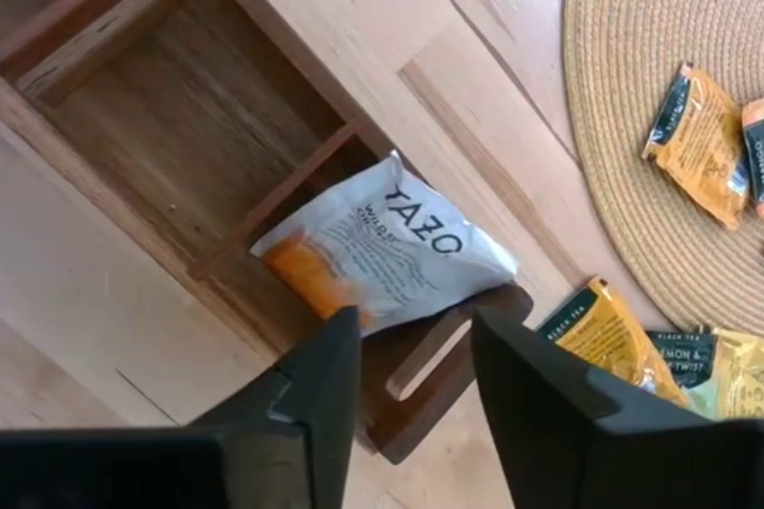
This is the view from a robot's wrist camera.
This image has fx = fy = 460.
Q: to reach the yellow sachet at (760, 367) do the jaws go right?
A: yes
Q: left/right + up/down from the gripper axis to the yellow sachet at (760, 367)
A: Go 8 inches right and 4 inches down.
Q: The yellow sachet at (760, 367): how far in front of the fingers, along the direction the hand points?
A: Around 4 inches forward.
